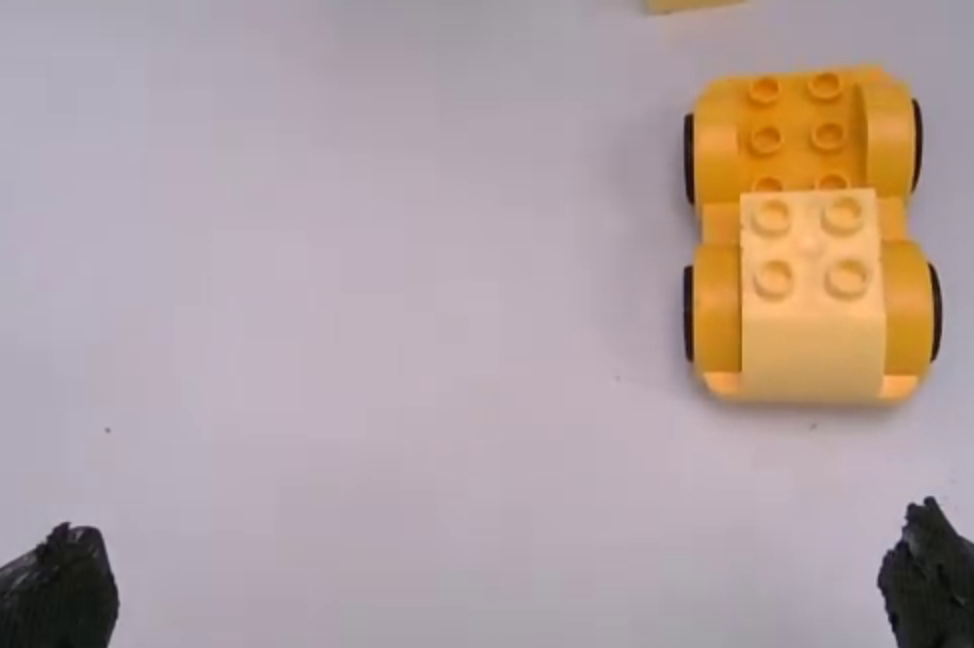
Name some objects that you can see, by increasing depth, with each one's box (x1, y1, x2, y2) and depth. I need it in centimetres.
1. orange toy car base: [684, 66, 942, 404], 18.3 cm
2. yellow toy block: [740, 190, 886, 402], 18.4 cm
3. yellow toy block: [686, 66, 922, 212], 21.0 cm

